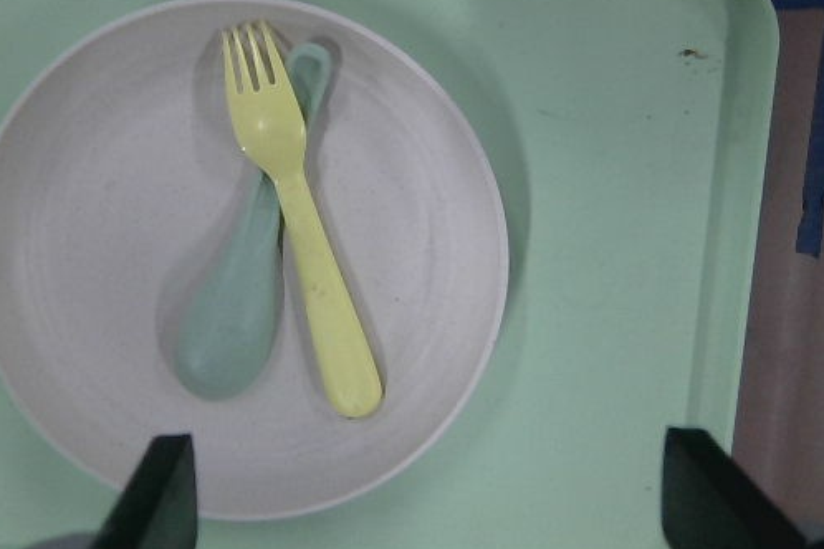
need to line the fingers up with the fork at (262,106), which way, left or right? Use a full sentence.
The lateral correction needed for the fork at (262,106) is to the left.
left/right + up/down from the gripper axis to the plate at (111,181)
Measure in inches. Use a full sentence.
Lining the jaws up with the plate at (111,181) requires a translation of 4.4 inches to the left and 1.5 inches up.
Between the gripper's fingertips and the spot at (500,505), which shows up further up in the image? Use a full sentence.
In the image, the gripper's fingertips appear further up.
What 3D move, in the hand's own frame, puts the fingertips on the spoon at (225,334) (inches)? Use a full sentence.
Using the gripper's own axes, the move from the fingertips to the spoon at (225,334) is 2.7 inches to the left, 0.9 inches down and 5.8 inches forward.
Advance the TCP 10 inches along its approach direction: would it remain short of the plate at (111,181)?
No.
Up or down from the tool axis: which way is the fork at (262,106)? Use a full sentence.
In the gripper's frame, pointing straight at the fork at (262,106) requires the gripper to move up.
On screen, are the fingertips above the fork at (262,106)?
No.
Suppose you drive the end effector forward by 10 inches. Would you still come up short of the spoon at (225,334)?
No.
